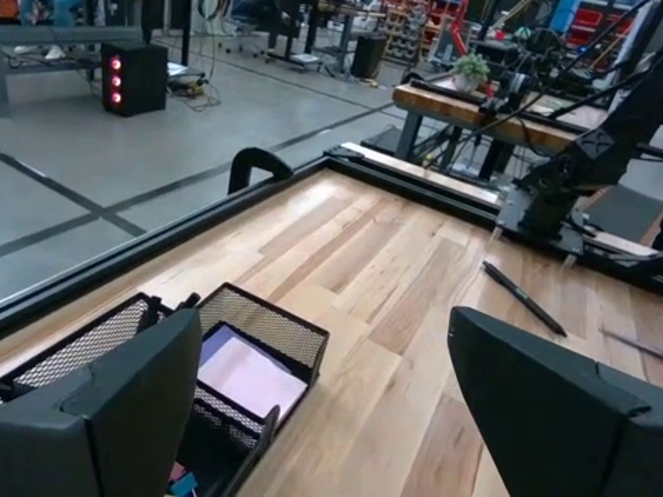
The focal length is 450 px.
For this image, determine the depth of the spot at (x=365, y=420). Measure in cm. 36.6 cm
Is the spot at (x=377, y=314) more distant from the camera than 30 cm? yes
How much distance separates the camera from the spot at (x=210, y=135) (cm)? 337.8 cm
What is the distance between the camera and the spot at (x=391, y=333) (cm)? 46.8 cm
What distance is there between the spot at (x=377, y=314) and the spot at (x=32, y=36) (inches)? 139.6 in
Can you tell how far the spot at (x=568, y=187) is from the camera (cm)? 66.7 cm
